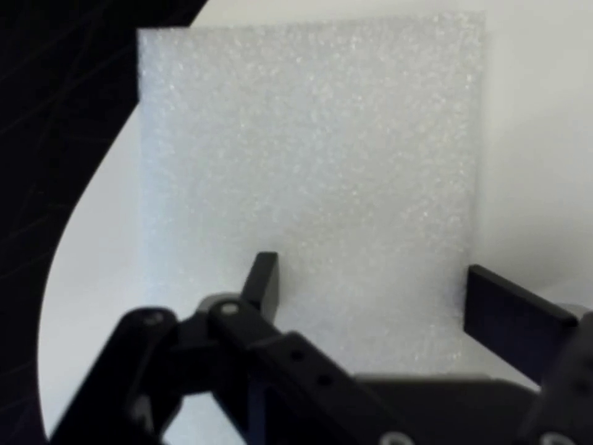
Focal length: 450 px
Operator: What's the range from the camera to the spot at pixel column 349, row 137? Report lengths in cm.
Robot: 15.3cm
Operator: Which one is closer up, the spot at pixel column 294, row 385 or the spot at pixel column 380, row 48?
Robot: the spot at pixel column 294, row 385
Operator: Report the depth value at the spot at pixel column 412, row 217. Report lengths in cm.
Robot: 15.4cm
